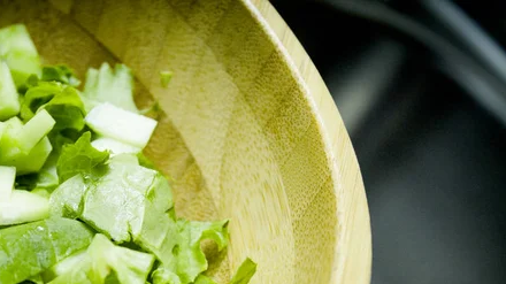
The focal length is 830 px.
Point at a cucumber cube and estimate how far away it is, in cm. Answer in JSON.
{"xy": [14, 208], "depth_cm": 26.5}
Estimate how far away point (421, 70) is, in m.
0.434
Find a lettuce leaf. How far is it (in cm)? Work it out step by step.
Location: (109, 86)
Edge pixels: (84, 84), (133, 89)
Apparent size = sqrt((133 - 84)^2 + (89 - 84)^2) = 49 px
True size ≈ 1.9 cm
Depth = focal length * true size / apparent size = 830 * 1.9 / 49 = 32.2 cm
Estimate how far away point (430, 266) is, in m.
0.434
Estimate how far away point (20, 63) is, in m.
0.308
